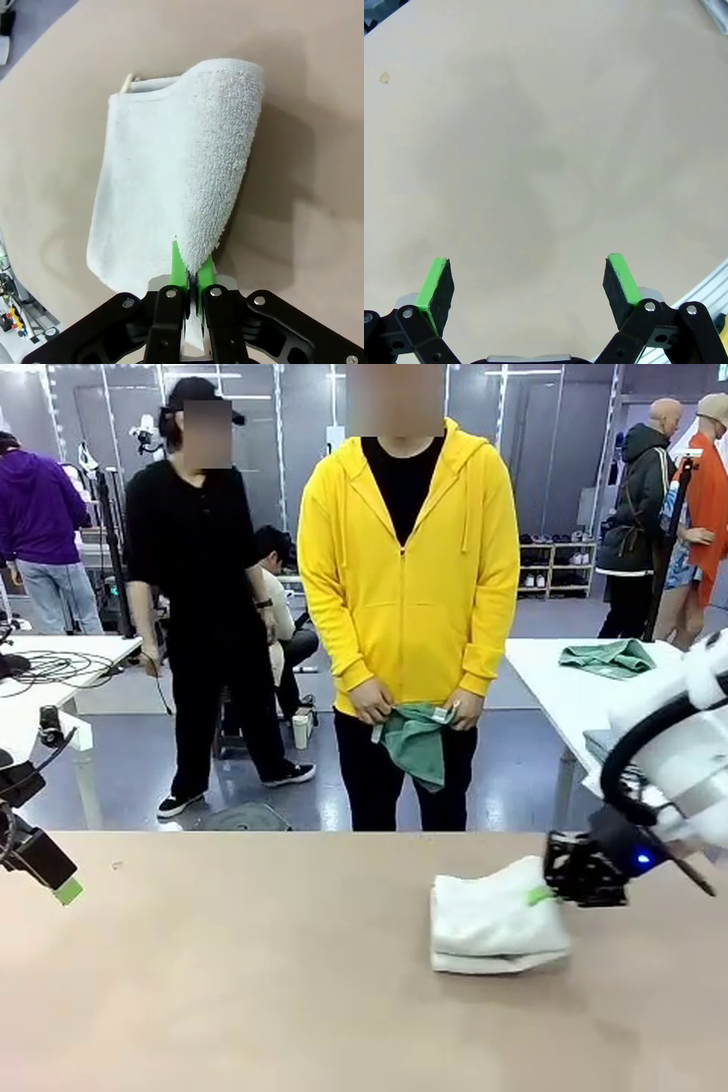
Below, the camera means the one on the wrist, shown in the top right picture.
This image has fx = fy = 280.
The estimated depth of the spot at pixel <454, 261> from the camera is 326 millimetres.
The depth of the spot at pixel <640, 268> is 330 millimetres.
Behind the spot at pixel <394, 330>, at a greater camera distance, sits the spot at pixel <712, 252>, by 250 millimetres.
The spot at pixel <690, 245> lies at roughly 332 millimetres from the camera.
In this image, the depth of the spot at pixel <637, 202> is roughly 330 millimetres.
From the lens, the spot at pixel <472, 118> is about 327 millimetres away.
The vector from the spot at pixel <637, 202> to the spot at pixel <690, 245> has a length of 101 millimetres.
